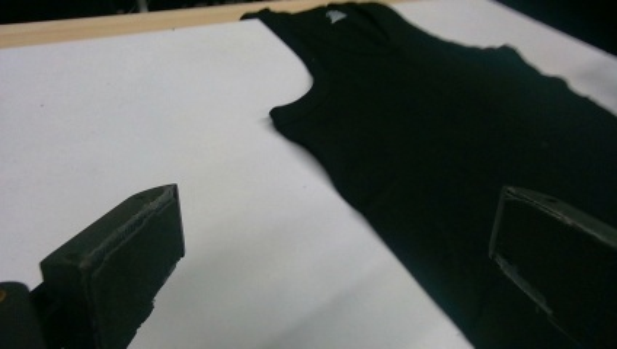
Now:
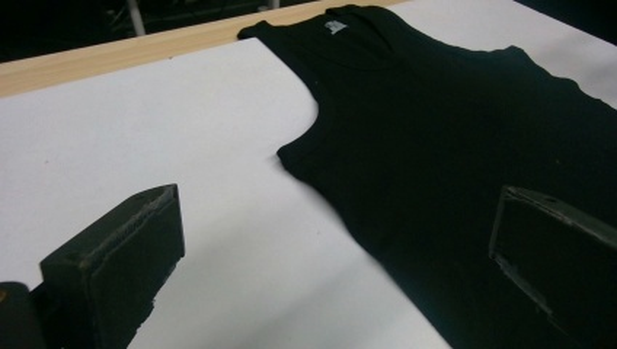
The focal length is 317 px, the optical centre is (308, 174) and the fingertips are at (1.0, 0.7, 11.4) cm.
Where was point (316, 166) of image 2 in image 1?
[307, 130]
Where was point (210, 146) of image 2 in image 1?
[205, 104]
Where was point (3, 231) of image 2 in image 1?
out of view
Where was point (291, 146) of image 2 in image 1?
[284, 108]
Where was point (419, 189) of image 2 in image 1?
[408, 157]
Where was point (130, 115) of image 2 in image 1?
[129, 73]
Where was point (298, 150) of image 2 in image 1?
[291, 113]
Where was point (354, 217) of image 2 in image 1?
[341, 176]
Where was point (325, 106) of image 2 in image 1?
[320, 80]
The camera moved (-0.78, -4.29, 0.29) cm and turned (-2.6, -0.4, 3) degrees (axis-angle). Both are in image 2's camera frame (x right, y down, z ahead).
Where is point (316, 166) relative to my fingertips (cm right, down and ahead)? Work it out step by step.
Same point in image 1: (307, 130)
Lens distortion: small
With the camera's turn undone = (307, 130) rotated by (2.6, 0.4, -3) degrees = (307, 115)
Disparity in y = 115 - 166 = -51 px
Pixels from centre = 115 - 174 = -59 px
Depth = (focal length · move down - pixels from centre · move ahead) / disparity = (317 · (-4.29) - (-59) · 0.29) / (-51) = (-1359.93 - (-17.11)) / (-51) = -1342.82 / (-51) = 26.3 cm
Right of the camera = (x - centre x) · depth / focal length = (316 - 308) · 26.3 / 317 = 0.7 cm
Down from the camera = (y - centre y) · depth / focal length = (166 - 174) · 26.3 / 317 = -0.7 cm
Offset = (right, down, depth) - fingertips = (0.7, -0.7, 26.3) - (1.0, 0.7, 11.4) = (-0.3, -1.4, 14.9) cm
If I closed now, would that point be between the fingertips? no
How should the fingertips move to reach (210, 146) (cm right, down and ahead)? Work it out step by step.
Same point in image 1: (205, 104)
Lens distortion: small
With the camera's turn undone = (205, 104) rotated by (2.6, 0.4, -3) degrees = (202, 94)
Disparity in y = 94 - 146 = -52 px
Pixels from centre = 94 - 174 = -80 px
Depth = (focal length · move down - pixels from centre · move ahead) / disparity = (317 · (-4.29) - (-80) · 0.29) / (-52) = (-1359.93 - (-23.2)) / (-52) = -1336.73 / (-52) = 25.7 cm
Right of the camera = (x - centre x) · depth / focal length = (210 - 308) · 25.7 / 317 = -7.9 cm
Down from the camera = (y - centre y) · depth / focal length = (146 - 174) · 25.7 / 317 = -2.3 cm
Offset = (right, down, depth) - fingertips = (-7.9, -2.3, 25.7) - (1.0, 0.7, 11.4) = (-8.9, -3.0, 14.3) cm
If I closed now, would that point be between the fingertips? no
